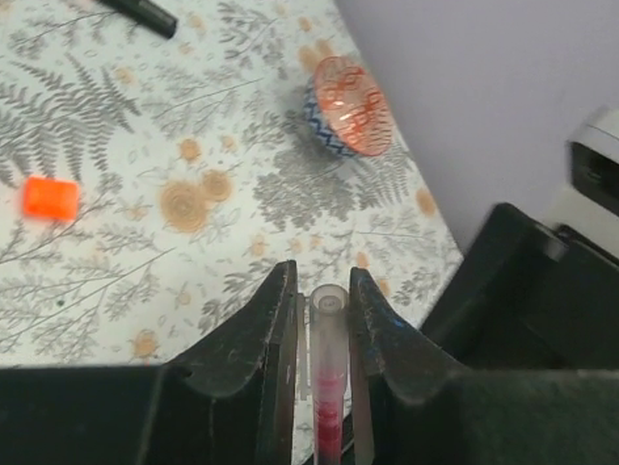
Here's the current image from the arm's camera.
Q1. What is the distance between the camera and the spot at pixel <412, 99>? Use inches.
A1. 28.3 in

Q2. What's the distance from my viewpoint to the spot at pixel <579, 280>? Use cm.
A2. 22.1 cm

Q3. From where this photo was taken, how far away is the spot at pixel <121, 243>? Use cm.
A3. 38.6 cm

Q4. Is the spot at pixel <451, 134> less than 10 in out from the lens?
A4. nope

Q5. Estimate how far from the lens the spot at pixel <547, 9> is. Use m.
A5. 0.581 m

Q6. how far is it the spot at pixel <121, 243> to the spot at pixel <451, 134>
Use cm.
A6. 48.4 cm

